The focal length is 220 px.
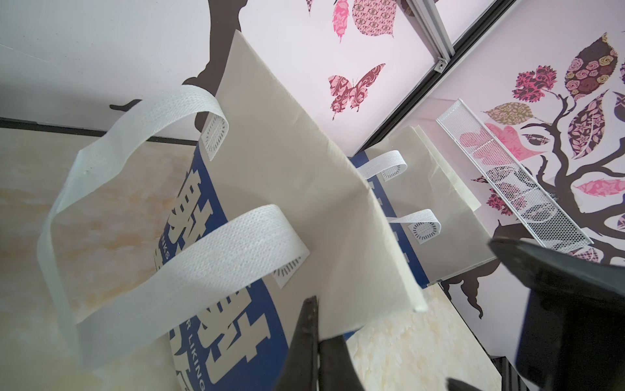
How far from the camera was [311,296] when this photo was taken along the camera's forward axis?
10.6cm

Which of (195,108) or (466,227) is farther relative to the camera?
(466,227)

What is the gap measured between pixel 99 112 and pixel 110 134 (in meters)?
0.280

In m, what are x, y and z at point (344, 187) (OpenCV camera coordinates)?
(0.013, 0.000, 0.096)

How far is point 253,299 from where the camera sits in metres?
0.133

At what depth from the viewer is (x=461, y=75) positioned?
2.238ft

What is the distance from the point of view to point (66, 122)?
0.310 m

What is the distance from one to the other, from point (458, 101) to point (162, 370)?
86.1 cm

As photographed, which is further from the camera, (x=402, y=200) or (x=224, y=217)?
(x=402, y=200)

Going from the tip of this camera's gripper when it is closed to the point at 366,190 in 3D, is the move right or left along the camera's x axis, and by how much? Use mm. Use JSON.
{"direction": "right", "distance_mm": 21}

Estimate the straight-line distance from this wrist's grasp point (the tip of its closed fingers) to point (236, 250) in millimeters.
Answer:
45

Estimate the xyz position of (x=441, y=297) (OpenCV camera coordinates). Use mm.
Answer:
(372, 301, 643)

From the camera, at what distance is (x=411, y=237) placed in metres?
0.279

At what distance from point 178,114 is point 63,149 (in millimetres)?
272

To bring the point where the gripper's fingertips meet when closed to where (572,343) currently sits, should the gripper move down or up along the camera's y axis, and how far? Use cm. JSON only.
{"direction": "down", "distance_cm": 3.4}

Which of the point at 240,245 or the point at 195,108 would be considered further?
the point at 195,108

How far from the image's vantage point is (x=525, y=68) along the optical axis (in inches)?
23.14

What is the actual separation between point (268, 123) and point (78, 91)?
353 millimetres

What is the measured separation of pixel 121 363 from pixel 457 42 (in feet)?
3.081

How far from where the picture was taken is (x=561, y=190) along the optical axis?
0.548 m

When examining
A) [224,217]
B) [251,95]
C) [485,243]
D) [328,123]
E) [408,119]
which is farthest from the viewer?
[408,119]

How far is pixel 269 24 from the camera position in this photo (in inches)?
13.96

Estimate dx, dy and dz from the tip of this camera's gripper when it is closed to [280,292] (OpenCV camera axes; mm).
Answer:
(-19, 3, 25)

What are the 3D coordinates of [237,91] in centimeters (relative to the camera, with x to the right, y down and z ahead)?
(-4.7, -5.5, 13.4)

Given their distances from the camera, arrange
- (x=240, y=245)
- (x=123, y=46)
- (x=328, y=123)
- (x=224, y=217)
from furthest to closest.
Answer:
(x=328, y=123) → (x=123, y=46) → (x=224, y=217) → (x=240, y=245)

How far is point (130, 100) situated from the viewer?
334 mm

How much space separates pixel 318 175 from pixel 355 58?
493 millimetres
